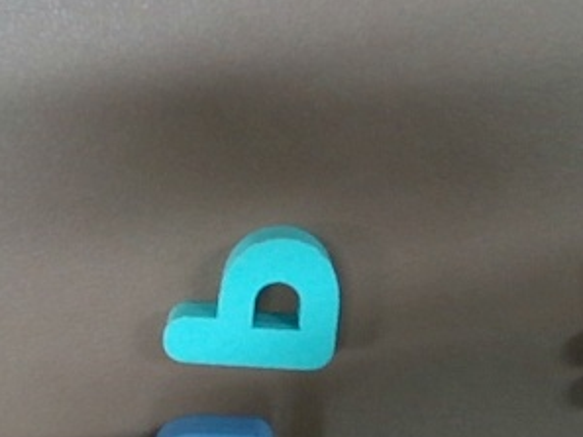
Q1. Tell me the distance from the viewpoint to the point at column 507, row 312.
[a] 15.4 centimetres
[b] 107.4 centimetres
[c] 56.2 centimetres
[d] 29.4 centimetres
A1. [a] 15.4 centimetres

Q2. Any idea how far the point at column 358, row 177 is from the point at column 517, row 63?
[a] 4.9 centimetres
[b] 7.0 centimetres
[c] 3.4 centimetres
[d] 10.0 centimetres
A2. [c] 3.4 centimetres

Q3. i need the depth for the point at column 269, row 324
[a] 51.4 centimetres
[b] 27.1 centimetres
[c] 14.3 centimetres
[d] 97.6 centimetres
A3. [c] 14.3 centimetres

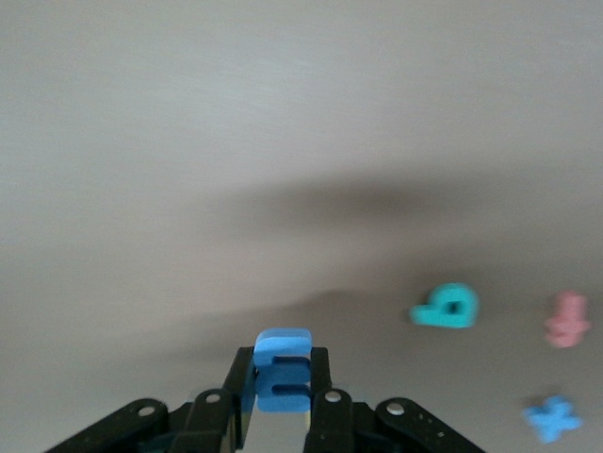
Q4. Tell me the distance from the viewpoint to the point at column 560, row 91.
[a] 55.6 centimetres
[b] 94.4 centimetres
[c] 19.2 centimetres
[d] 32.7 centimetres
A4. [c] 19.2 centimetres

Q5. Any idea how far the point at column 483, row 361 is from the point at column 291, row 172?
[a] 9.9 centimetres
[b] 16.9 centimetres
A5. [b] 16.9 centimetres

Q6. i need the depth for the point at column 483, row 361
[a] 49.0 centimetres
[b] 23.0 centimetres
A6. [b] 23.0 centimetres

